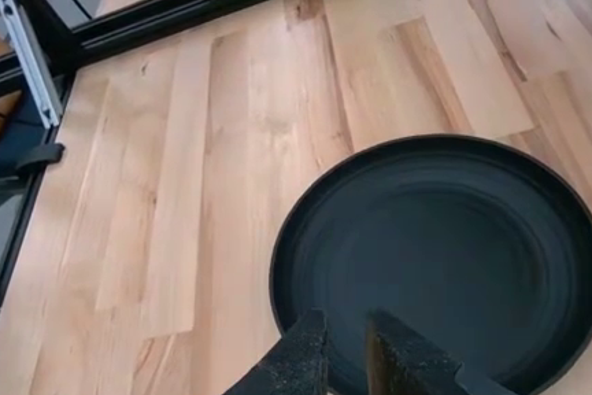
### whats the distance to the black plate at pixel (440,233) from the gripper fingers
Measure in centimetres. Format: JSON
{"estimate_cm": 21}

